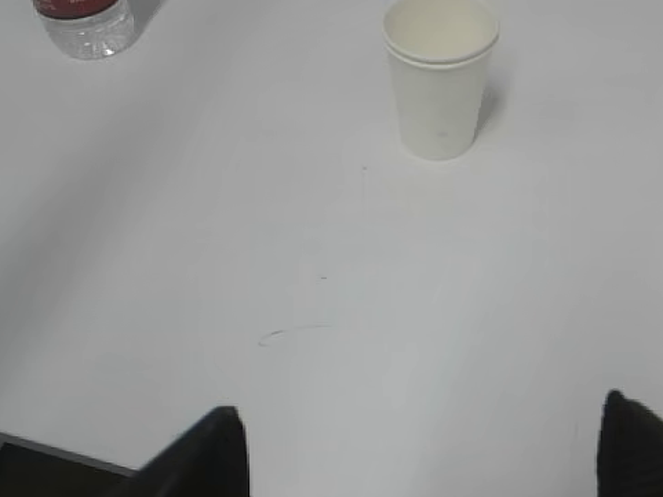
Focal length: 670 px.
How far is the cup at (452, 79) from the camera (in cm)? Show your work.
Physical span: about 6.0 cm
Endpoints: (392, 79), (485, 79)
Apparent span = 485 - 392 = 93 px
Depth = focal length * physical span / apparent span = 670 * 6.0 / 93 = 43.2 cm
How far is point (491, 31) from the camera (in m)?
0.425
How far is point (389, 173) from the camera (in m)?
0.464
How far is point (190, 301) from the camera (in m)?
0.401
